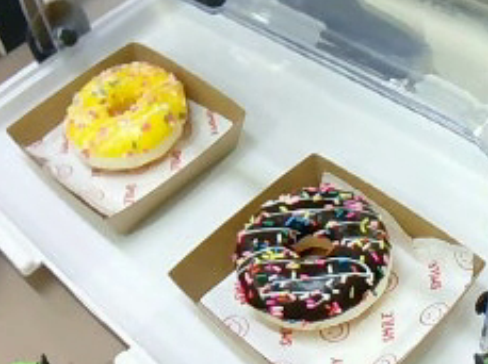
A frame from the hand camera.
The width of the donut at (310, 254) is 0.091 m.
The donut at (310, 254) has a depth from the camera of 0.455 m.
